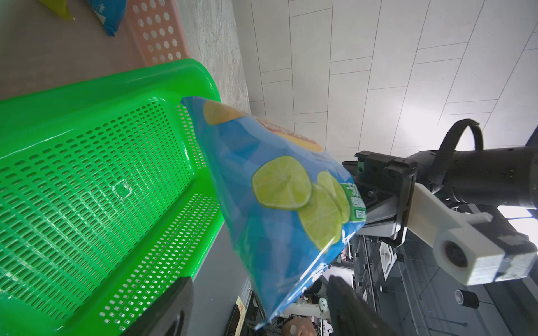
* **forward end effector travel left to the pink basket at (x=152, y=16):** 27 cm
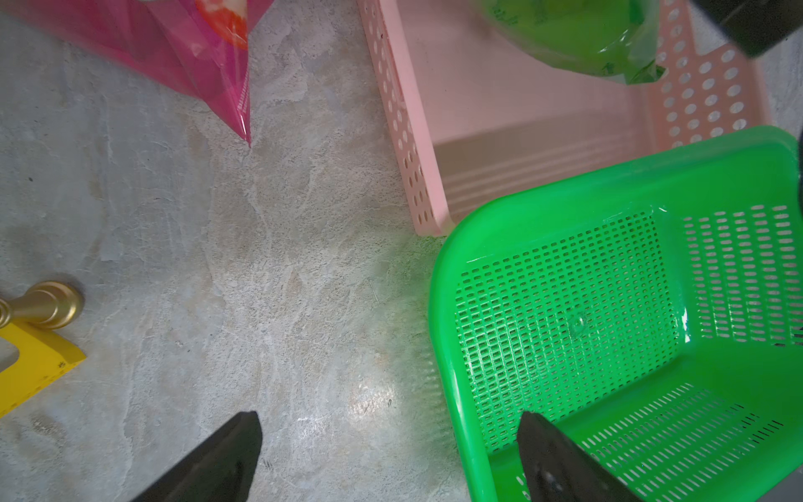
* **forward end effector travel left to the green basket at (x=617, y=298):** 19 cm
